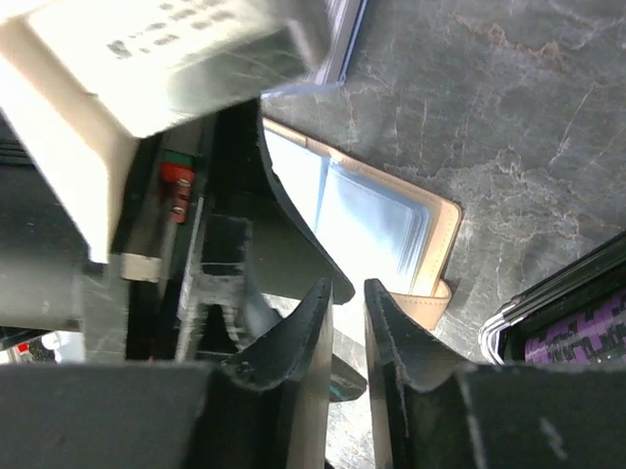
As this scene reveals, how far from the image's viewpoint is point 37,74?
0.253ft

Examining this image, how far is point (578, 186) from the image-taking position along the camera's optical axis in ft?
0.521

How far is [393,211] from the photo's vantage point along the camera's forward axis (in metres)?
0.219

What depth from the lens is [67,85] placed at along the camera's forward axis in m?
0.081

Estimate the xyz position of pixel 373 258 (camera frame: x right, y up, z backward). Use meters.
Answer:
(0.035, -0.014, -0.240)

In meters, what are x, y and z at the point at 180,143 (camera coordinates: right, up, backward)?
(-0.035, 0.025, -0.120)

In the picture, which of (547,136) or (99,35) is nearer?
(99,35)

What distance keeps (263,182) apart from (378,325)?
0.079 meters

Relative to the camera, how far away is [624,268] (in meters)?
0.130

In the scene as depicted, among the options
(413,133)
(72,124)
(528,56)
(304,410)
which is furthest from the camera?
(413,133)

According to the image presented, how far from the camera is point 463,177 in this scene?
19.3 cm

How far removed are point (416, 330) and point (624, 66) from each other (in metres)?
0.124

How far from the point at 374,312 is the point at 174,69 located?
0.069 m

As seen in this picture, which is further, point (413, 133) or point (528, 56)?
point (413, 133)

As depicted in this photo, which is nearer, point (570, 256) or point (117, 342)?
point (117, 342)

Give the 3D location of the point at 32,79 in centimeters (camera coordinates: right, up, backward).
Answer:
(-4.7, 2.6, -7.7)

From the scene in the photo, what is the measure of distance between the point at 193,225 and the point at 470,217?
0.423 feet

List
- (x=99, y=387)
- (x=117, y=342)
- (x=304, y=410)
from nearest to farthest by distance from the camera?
(x=99, y=387) → (x=304, y=410) → (x=117, y=342)

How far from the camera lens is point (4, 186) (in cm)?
11.7

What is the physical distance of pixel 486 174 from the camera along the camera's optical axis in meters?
0.184

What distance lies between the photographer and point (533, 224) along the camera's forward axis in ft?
0.576

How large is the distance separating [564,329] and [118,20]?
0.509 feet
